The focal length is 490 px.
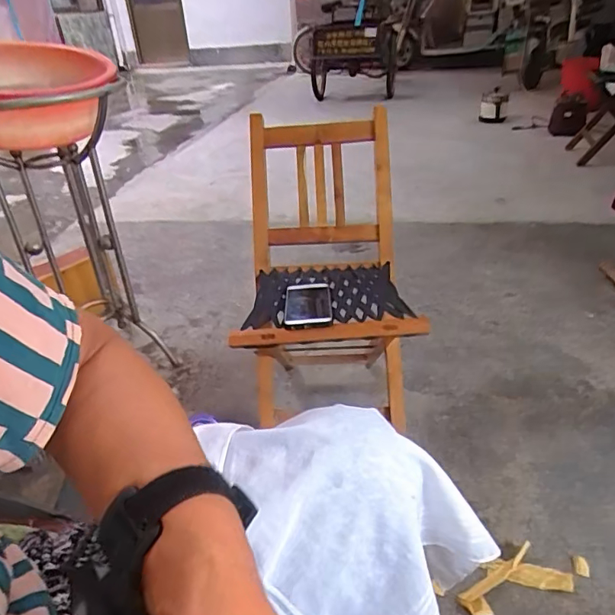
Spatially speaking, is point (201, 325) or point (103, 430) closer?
point (103, 430)

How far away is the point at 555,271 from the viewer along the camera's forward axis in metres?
1.510

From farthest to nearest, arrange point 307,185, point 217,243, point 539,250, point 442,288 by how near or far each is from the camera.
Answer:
point 217,243 → point 539,250 → point 442,288 → point 307,185

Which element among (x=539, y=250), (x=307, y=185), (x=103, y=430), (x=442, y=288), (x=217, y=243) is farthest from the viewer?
(x=217, y=243)

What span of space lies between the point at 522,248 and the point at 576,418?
0.799 meters

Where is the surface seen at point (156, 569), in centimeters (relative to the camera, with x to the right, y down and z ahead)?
(-6.5, 11.2, 21.2)

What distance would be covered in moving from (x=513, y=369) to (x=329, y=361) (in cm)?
42.1

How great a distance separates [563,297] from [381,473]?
1.202m

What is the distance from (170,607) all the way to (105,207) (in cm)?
100.7

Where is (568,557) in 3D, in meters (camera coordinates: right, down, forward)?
(0.405, 0.389, 0.768)

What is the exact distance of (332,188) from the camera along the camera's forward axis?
1006mm

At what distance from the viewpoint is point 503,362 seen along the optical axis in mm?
1155

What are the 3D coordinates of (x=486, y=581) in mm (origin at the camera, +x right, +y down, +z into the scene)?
(269, 411, 741)

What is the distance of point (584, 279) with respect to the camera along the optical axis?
4.770 feet

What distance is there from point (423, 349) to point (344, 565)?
2.956ft

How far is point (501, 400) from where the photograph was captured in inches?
41.84

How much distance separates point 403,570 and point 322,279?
2.040ft

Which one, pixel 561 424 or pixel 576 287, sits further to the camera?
pixel 576 287

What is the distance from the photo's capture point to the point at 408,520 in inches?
15.03

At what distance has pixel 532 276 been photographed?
1498 mm

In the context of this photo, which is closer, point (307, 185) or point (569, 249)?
point (307, 185)

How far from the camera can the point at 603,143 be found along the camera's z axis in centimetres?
247.1

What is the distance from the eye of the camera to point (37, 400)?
263mm
